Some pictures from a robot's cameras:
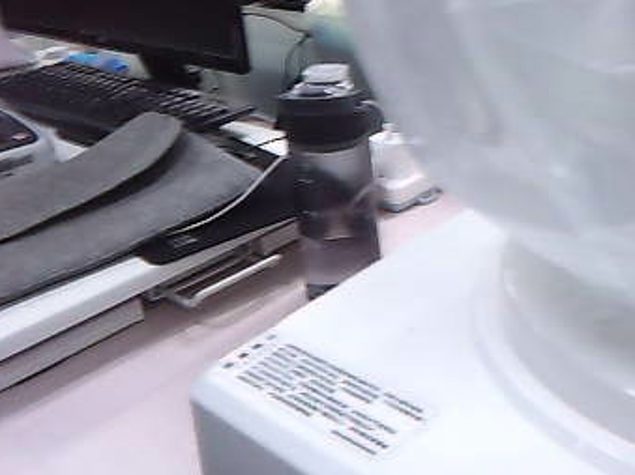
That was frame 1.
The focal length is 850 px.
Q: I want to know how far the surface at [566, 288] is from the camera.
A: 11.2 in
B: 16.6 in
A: A
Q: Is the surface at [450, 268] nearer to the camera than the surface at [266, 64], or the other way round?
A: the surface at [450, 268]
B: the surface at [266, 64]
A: A
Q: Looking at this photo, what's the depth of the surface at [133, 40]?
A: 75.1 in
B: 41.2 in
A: B
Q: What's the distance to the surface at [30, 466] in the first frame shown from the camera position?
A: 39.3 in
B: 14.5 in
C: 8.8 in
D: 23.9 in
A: D
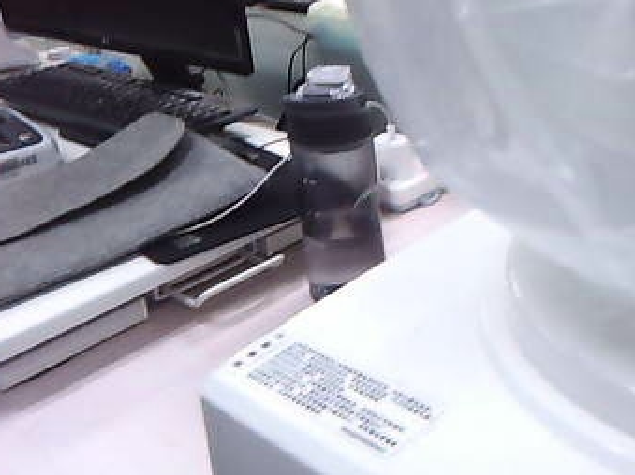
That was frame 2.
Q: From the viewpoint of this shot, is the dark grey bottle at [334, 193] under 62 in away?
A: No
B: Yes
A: B
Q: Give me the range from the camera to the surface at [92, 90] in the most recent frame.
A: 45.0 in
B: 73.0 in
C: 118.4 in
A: A
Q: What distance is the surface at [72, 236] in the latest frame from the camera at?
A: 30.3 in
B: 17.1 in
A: A
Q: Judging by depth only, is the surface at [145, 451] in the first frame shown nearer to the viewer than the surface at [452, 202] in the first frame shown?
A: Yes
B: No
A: A
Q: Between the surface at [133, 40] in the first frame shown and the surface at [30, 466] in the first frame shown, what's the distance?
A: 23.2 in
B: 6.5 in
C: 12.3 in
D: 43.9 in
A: A
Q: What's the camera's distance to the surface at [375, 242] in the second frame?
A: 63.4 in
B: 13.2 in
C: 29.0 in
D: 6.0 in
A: C
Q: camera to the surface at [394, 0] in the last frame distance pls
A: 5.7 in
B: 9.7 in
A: B
